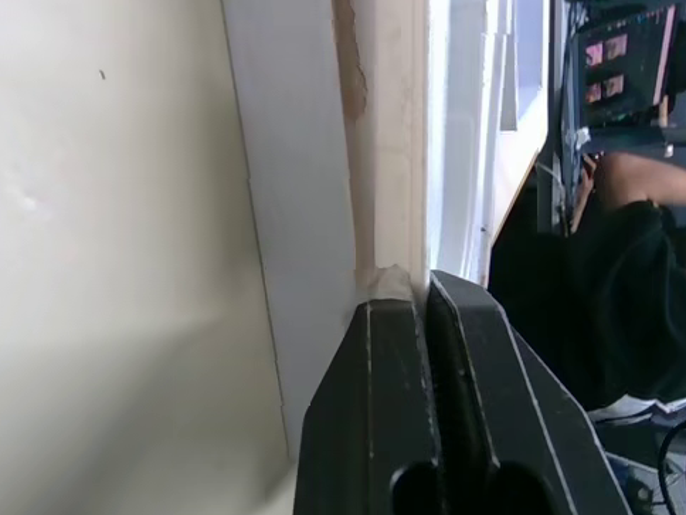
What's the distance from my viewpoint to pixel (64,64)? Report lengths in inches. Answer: 3.0 in
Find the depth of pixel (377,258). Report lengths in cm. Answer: 8.8 cm
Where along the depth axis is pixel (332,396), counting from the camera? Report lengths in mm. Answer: 66 mm
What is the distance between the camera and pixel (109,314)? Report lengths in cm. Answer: 8.6 cm
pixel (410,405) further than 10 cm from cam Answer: No
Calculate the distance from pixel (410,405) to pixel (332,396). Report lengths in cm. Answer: 0.9 cm
